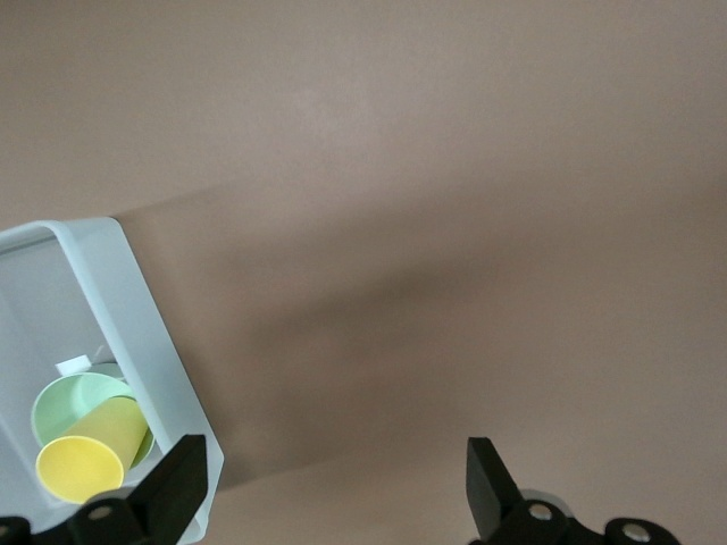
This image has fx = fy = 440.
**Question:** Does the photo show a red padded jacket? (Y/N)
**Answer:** N

